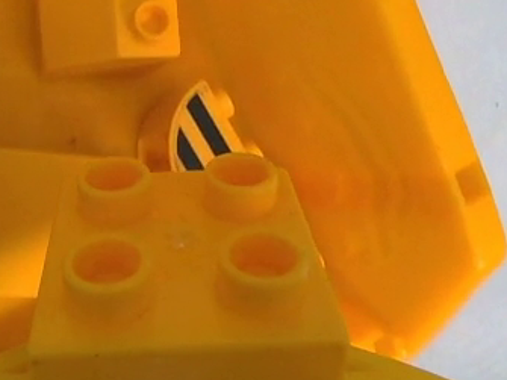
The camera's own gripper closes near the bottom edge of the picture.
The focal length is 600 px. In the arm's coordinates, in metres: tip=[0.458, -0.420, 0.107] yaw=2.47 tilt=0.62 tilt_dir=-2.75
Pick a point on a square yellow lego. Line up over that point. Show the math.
Square yellow lego: pixel (185, 302)
Spot straight below the gripper: (187, 369)
Error right in the image ≈ -0.010 m
Error up in the image ≈ 0.015 m
Image right, in the arm's axes = (cos(yaw), sin(yaw)) = (cos(2.47), sin(2.47)) = (-0.783, 0.622)
Image up, in the arm's axes = (-sin(yaw), cos(yaw)) = (-0.622, -0.783)
Move = error right · image right + error up · image up = -0.010 · (-0.783, 0.622) + 0.015 · (-0.622, -0.783) = (-0.001, -0.018) m
Goal = tip + move = (0.458, -0.420) + (-0.001, -0.018) = (0.457, -0.438) m
Length of the move = √((-0.001)² + (-0.018)²) = 0.018 m
Lined up before the move (within 0.02 m)? 0.018 < 0.02, so yes
